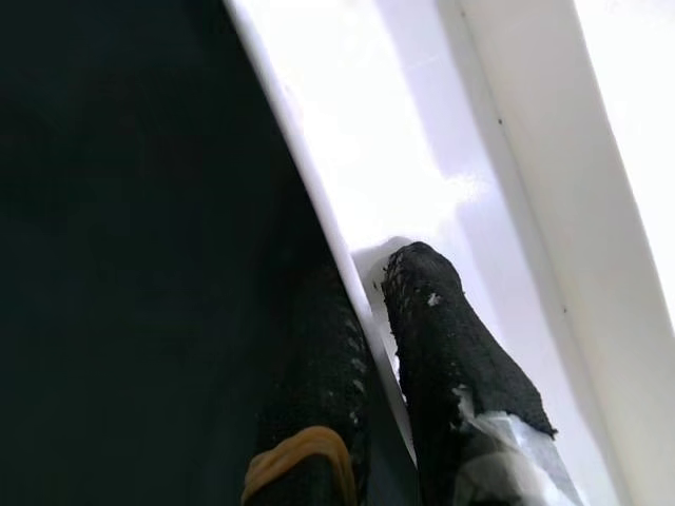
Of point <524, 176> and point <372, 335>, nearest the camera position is point <372, 335>.
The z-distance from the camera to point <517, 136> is 14.0 centimeters.
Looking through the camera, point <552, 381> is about 15.3 centimeters away.
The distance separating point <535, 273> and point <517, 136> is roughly 4.7 centimeters.
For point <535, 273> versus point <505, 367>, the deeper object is point <535, 273>.
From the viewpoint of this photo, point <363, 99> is 12.8 centimeters away.
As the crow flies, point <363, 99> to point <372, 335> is 7.9 centimeters.
